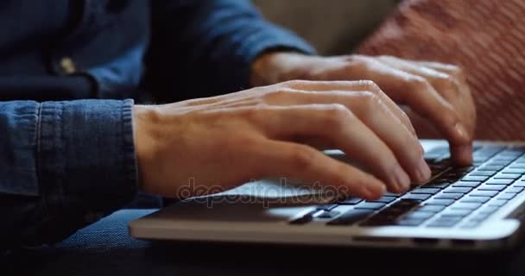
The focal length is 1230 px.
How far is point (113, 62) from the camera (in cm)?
108.8
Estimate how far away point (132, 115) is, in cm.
76.4
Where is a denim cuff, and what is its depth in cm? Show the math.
Pixel: (85, 159)
Edges: (82, 224), (89, 100)
Apparent span = √((89 − 82)² + (224 − 100)²) = 124 px
True span ≈ 7.6 cm
Distance from the camera = focal length × true span ÷ apparent span = 1230 × 7.6 ÷ 124 = 75.4 cm
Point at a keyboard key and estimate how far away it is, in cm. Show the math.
Pixel: (351, 217)
Edges: (326, 224), (373, 211)
Apparent span = √((373 − 326)² + (224 − 211)²) = 49 px
True span ≈ 2.8 cm
Distance from the camera = focal length × true span ÷ apparent span = 1230 × 2.8 ÷ 49 = 70.3 cm
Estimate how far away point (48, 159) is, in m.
0.751
